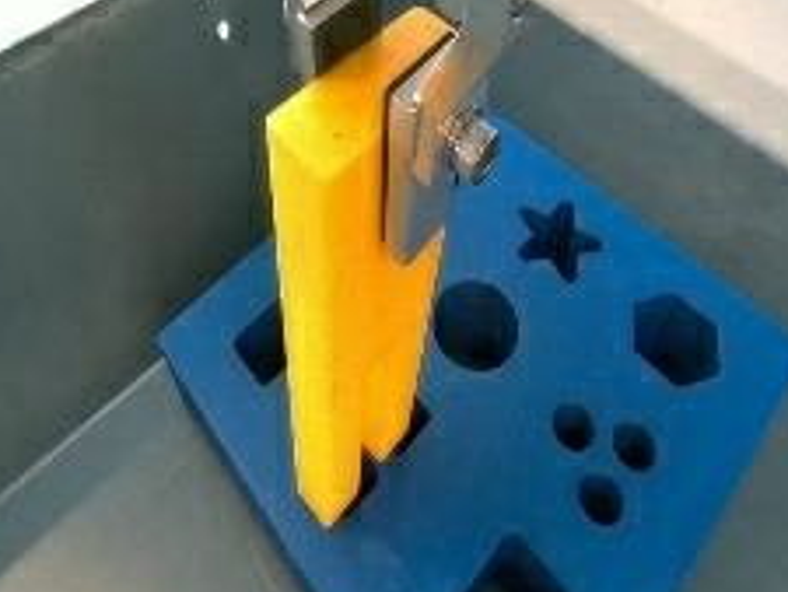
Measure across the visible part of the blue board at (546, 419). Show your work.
Real span ≈ 24.1 cm
Edge pixels: (300, 573), (743, 298)
Span in pixels = √((743 - 300)² + (573 - 298)²) = 521 px
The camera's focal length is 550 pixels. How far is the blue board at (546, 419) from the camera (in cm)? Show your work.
Distance from the camera = focal length · real span / span in pixels = 550 · 24.1 / 521 = 25.4 cm
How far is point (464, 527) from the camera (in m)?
0.229
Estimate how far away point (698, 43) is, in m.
0.062
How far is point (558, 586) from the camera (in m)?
0.217
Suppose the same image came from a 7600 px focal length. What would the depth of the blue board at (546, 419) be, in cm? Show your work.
Distance from the camera = focal length · real span / span in pixels = 7600 · 24.1 / 521 = 351.6 cm
